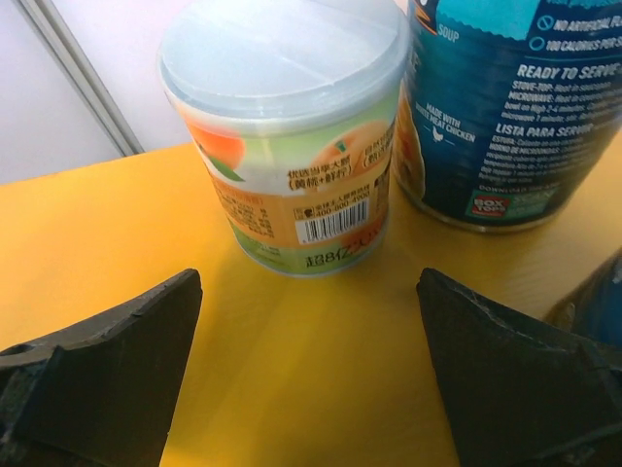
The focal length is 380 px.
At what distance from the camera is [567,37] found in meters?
0.093

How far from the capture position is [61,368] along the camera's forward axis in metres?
0.066

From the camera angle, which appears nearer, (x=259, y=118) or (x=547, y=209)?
(x=259, y=118)

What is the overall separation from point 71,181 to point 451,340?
0.678 ft

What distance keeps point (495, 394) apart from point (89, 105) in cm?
70.2

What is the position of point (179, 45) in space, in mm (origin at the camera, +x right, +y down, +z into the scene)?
(-39, -54, 108)

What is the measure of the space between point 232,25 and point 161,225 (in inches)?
4.12

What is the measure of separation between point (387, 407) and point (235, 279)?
7.9 cm

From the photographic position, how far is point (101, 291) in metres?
0.165

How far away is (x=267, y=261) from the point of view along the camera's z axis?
0.520ft

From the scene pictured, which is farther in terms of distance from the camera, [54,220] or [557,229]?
[54,220]

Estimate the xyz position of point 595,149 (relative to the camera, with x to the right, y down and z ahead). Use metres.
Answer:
(0.095, -0.028, 0.128)

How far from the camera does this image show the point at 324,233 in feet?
0.454

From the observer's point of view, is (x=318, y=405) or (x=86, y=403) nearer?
(x=86, y=403)

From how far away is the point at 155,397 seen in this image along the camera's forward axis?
10.4 cm

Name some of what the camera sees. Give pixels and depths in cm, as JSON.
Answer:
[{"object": "small can", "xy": [287, 136], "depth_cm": 10.0}, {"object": "blue can", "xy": [505, 107], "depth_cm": 11.4}]

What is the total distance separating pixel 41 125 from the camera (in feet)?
1.811

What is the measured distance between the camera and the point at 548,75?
10.2 cm
